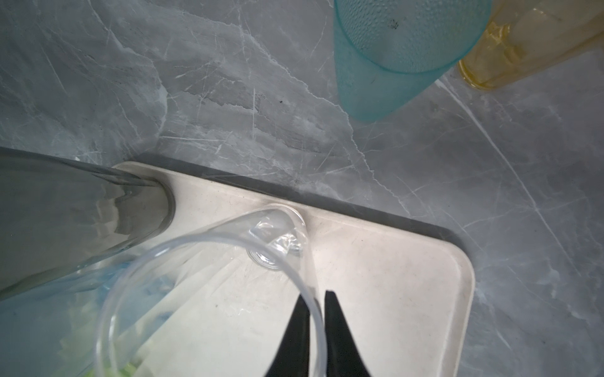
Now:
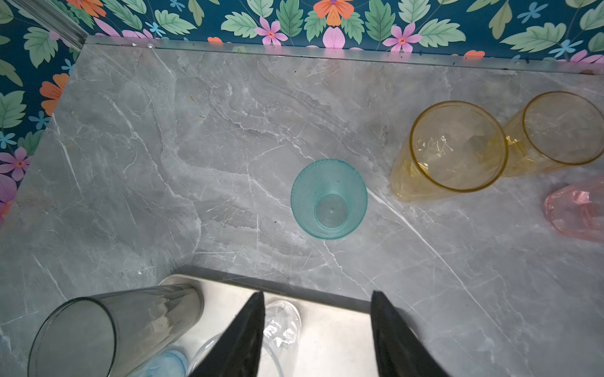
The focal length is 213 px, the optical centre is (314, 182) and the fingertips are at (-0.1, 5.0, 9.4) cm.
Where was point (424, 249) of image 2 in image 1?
[492, 157]
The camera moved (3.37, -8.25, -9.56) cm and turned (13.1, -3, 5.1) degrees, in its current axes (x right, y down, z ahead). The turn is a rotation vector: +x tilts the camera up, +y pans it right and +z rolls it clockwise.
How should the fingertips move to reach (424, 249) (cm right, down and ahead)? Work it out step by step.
Same point in image 1: (492, 157)
Lens distortion: small
Corrected for the turn = (492, 157) rotated by (-13.1, 3, -5.1) degrees = (509, 189)
Shift in x = 509 − 424 = 85 px
Pixels from centre = 509 − 314 = 195 px
Depth = (focal length × move right − pixels from centre × move ahead) ÷ shift = (213 × 3.37 − 195 × (-9.56)) ÷ 85 = (717.81 − (-1864.2)) ÷ 85 = 2582.01 ÷ 85 = 30.4 cm
Right of the camera ≈ 15.7 cm
Down from the camera ≈ 9.1 cm
Offset = (right, down, depth) − fingertips = (15.7, 9.1, 30.4) − (-0.1, 5.0, 9.4) = (15.8, 4.1, 21.0) cm
Would closing now pinch that exact spot? no
